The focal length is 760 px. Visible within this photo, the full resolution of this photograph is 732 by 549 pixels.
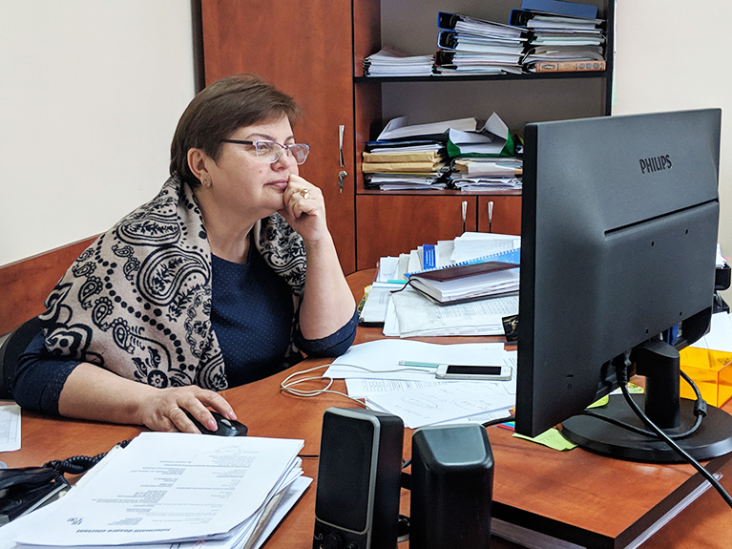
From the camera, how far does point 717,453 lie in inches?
39.9

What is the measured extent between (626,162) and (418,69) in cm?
218

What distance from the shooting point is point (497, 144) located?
10.2ft

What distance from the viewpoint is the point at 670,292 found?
41.9 inches

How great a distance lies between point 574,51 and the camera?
2.90 m

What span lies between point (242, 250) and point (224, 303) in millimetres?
138

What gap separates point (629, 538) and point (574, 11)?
2.44 m

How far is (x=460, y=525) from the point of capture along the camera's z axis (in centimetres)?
74

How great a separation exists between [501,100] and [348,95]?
0.70 meters

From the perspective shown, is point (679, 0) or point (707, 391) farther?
point (679, 0)

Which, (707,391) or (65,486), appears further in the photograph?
(707,391)

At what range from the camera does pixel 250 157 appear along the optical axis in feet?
5.41

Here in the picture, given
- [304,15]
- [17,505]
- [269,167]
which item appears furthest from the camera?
[304,15]

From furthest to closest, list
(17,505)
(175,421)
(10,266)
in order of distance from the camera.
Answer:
(10,266), (175,421), (17,505)

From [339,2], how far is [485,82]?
0.74 m

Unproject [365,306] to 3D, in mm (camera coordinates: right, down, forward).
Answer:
(-2, 80, 1923)

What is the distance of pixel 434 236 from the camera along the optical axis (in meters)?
3.06

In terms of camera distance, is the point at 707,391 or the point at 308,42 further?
the point at 308,42

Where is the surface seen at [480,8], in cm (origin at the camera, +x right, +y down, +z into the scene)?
(48, -112, 321)

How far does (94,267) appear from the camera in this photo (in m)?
1.47

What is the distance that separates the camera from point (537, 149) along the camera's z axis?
831 mm

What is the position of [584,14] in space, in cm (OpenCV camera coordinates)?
(83, -99, 288)

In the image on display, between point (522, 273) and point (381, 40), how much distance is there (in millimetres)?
2720
